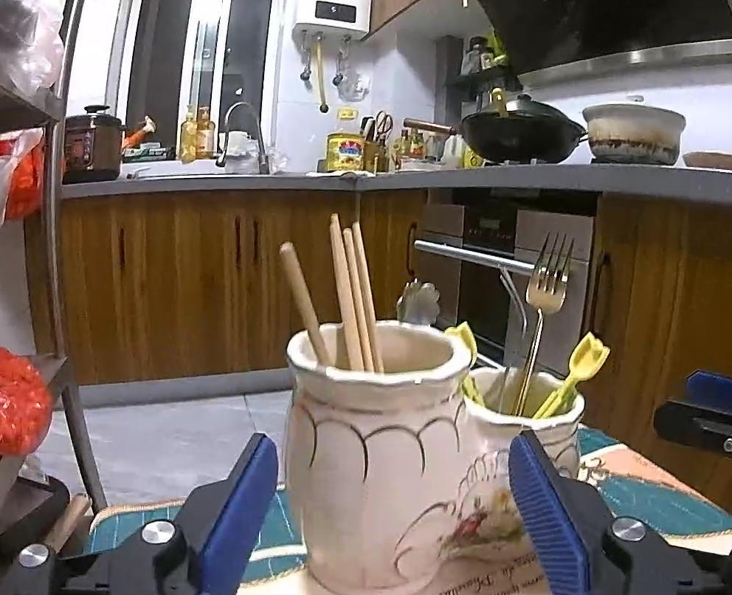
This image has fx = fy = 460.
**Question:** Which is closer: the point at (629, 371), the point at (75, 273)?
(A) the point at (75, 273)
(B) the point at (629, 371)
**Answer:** B

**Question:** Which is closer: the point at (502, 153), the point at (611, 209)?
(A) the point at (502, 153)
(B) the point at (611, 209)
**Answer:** B

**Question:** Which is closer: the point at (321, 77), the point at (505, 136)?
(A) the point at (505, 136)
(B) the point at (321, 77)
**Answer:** A

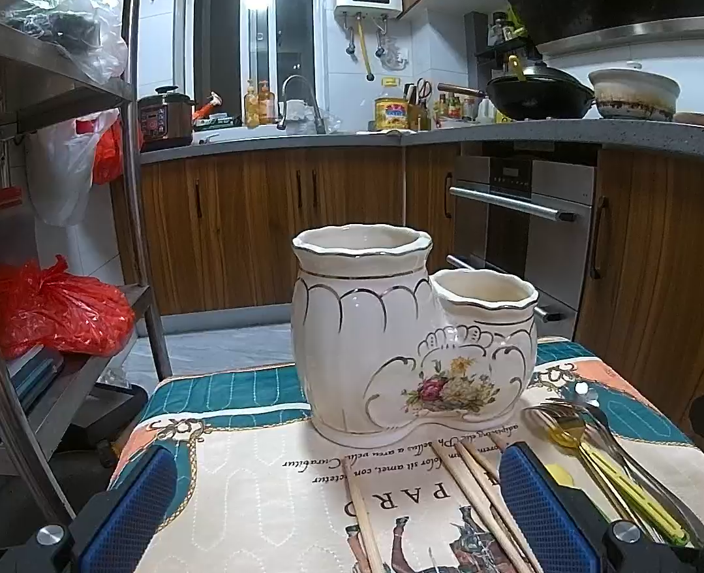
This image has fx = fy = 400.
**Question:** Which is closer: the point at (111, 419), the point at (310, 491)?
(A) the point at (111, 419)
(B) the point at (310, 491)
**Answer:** B

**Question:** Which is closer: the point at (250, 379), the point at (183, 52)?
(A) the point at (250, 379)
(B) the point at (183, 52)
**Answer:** A

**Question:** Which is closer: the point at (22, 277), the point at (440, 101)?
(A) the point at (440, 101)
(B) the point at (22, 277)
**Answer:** B

